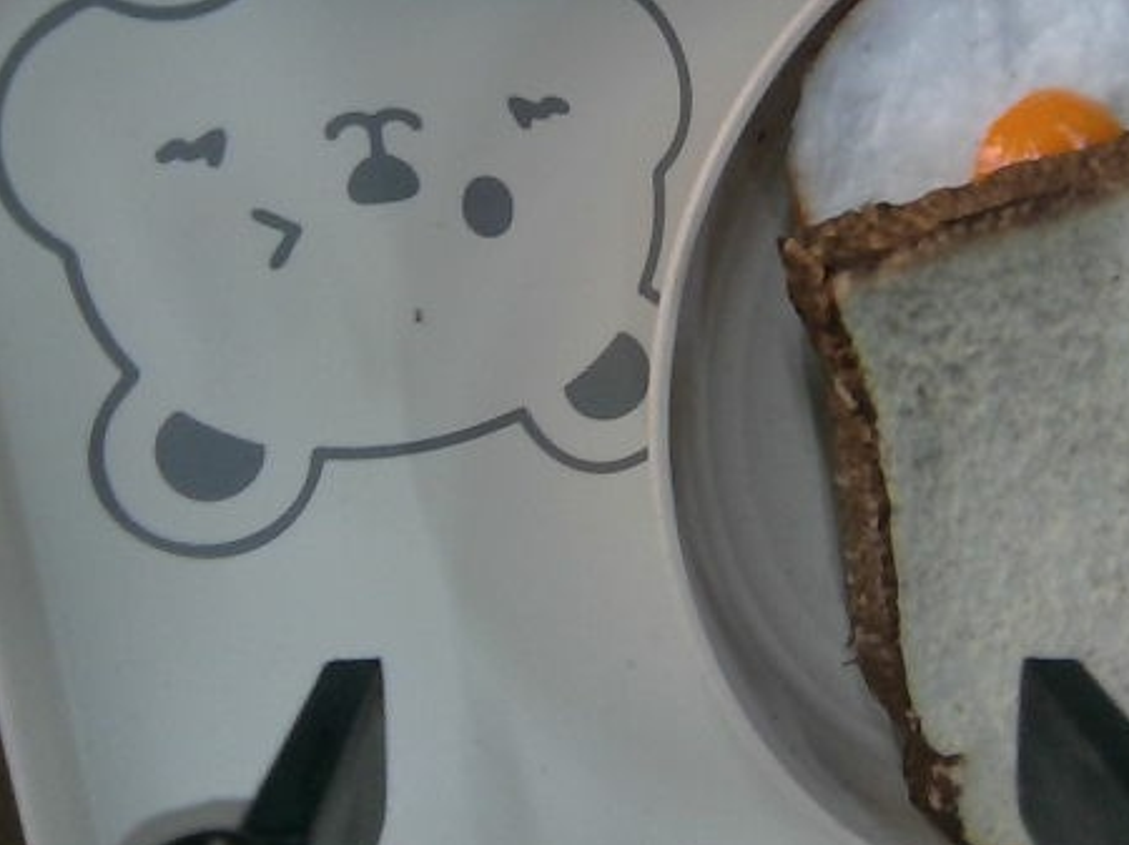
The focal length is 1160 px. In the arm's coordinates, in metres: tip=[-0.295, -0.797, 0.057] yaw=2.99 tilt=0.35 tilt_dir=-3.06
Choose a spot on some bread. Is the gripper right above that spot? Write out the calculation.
Bread: at (1095, 354)
Where the gripper would land: (572, 590)
Error right in the picture ≈ 0.076 m
Error up in the picture ≈ 0.043 m
Picture right, in the arm's axes = (cos(yaw), sin(yaw)) = (cos(2.99), sin(2.99)) = (-0.989, 0.151)
Picture up, in the arm's axes = (-sin(yaw), cos(yaw)) = (-0.151, -0.989)
Move = error right * picture right + error up * picture up = 0.076 * (-0.989, 0.151) + 0.043 * (-0.151, -0.989) = (-0.082, -0.031) m
Goal = tip + move = (-0.295, -0.797) + (-0.082, -0.031) = (-0.377, -0.828) m
Distance to move = sqrt((-0.082)^2 + (-0.031)^2) = 0.088 m
Lined up (within 0.02 m)? 0.088 >= 0.02, so no
